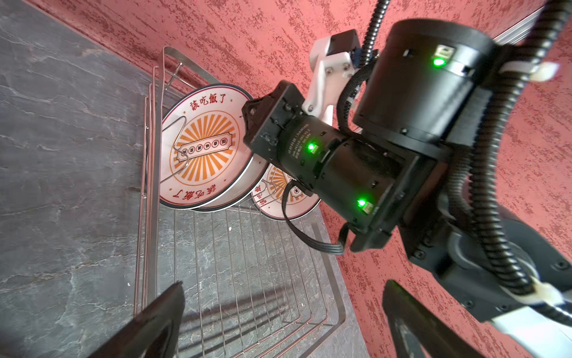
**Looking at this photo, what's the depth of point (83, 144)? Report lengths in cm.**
Measured from the camera, point (83, 144) is 25.1 cm away.

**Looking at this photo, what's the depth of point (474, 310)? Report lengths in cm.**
Measured from the camera, point (474, 310) is 11.1 cm away.

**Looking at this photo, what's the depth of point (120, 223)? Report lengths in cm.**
Measured from the camera, point (120, 223) is 24.5 cm away.

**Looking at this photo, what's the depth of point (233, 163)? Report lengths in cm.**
Measured from the camera, point (233, 163) is 25.3 cm away.

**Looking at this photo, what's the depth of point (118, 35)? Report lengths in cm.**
Measured from the camera, point (118, 35) is 34.9 cm away.

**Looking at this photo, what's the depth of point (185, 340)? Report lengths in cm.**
Measured from the camera, point (185, 340) is 24.4 cm away.

